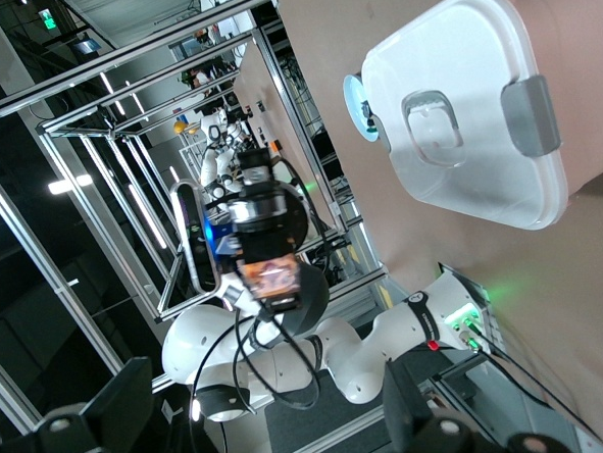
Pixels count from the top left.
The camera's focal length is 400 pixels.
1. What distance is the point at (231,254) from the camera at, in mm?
About 384 millimetres.
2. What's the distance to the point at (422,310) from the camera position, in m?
The point at (422,310) sits about 0.970 metres away.
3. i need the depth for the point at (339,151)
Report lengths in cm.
About 154.0 centimetres.
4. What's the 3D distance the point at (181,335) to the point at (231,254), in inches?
They're about 14.4 inches apart.
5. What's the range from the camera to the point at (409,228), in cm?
That's 119.0 centimetres.
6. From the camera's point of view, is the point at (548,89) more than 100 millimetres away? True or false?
True
